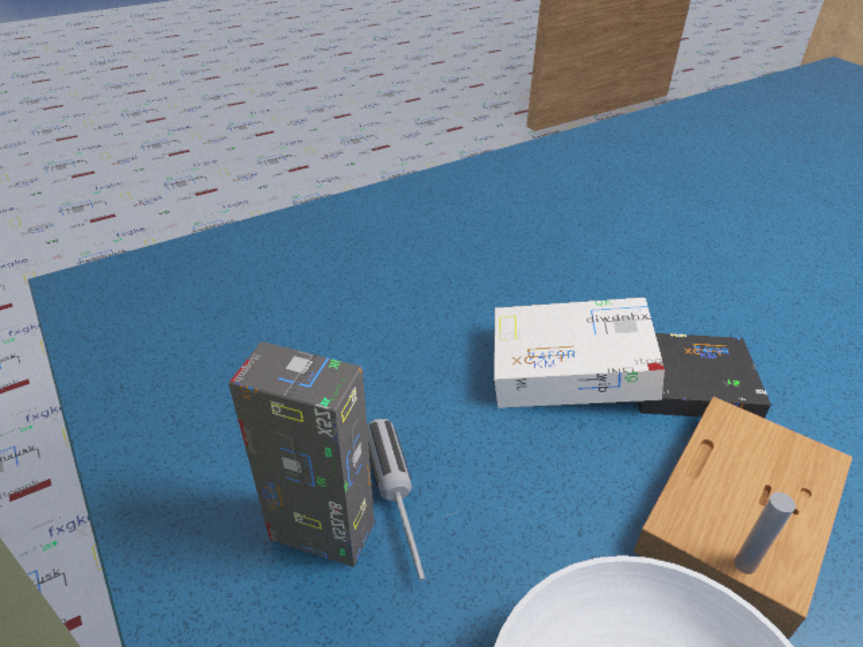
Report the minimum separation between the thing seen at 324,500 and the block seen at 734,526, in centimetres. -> 16.5
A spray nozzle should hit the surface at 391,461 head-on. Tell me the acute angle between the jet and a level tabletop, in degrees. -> 83
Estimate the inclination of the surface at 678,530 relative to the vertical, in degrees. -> 90
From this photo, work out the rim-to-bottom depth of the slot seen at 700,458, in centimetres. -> 0.5
